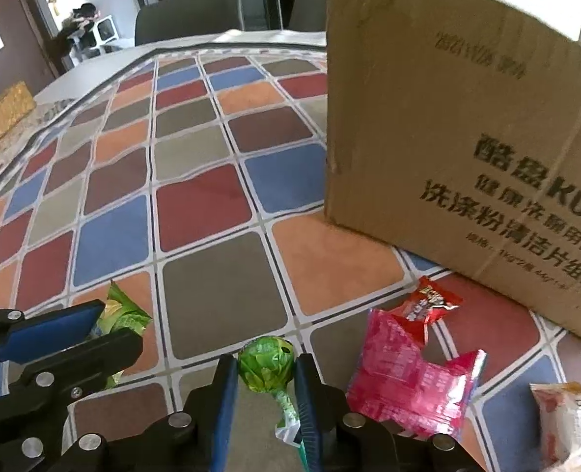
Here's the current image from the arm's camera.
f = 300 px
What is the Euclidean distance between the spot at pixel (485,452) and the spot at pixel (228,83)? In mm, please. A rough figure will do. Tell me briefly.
It comes to 435 millimeters.
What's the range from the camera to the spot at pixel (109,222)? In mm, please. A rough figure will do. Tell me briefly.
Depth: 215 millimeters.
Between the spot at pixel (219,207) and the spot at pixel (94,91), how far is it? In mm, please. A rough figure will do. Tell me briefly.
That's roughly 492 millimeters.
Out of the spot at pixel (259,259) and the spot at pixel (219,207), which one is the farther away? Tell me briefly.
I think the spot at pixel (219,207).
